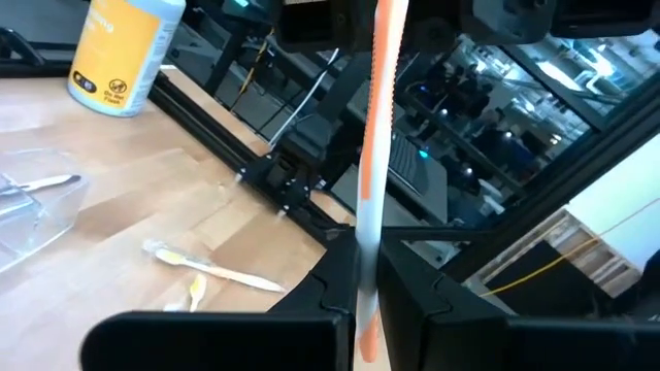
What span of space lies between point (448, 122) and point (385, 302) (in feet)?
11.62

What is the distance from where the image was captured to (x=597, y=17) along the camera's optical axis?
15.0 cm

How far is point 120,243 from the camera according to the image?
1.321 feet

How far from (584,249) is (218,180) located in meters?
3.37

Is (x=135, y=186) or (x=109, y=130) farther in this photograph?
(x=109, y=130)

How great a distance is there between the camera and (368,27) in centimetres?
17.4

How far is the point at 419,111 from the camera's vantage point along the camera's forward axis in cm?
337.1

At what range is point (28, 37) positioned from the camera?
6.085 ft

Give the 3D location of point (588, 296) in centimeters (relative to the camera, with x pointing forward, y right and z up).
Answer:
(289.3, 223.7, -94.2)

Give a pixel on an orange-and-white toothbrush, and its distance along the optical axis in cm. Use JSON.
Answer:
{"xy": [368, 186], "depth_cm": 9.5}

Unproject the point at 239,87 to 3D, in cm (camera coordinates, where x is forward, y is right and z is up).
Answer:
(298.1, -83.6, 91.3)

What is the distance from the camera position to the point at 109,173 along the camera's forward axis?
46.7 cm

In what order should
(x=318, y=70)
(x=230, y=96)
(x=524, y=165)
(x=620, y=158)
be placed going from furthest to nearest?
(x=524, y=165) > (x=230, y=96) > (x=318, y=70) > (x=620, y=158)

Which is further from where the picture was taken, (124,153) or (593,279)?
(593,279)

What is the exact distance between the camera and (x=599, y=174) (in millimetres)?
470

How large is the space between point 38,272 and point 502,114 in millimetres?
3573

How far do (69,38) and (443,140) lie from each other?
10.254 feet

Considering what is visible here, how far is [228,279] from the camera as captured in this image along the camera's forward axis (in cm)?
46.3
